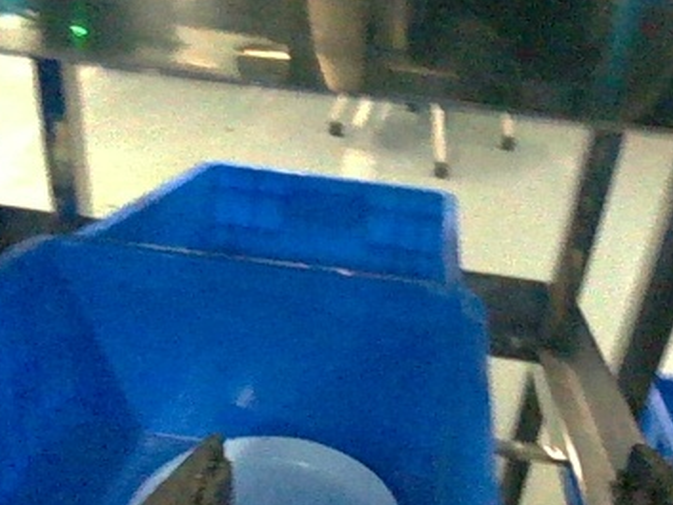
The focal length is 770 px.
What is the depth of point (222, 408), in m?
0.605
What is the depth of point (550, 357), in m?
0.948
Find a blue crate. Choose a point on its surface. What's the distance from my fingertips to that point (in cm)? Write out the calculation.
Where the fingertips would meet: pixel (415, 461), depth ≈ 10.1 cm
Blue crate: pixel (233, 210), depth ≈ 100.9 cm
Forward = object depth − fingertip depth = 100.9 − 10.1 = 90.8 cm
Right of the fingertips ≈ -15.9 cm
Down from the fingertips ≈ -12.6 cm
Distance = √(forward² + right² + down²) = √(90.8² + (-15.9)² + (-12.6)²) = 93.0 cm
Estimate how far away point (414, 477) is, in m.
0.584
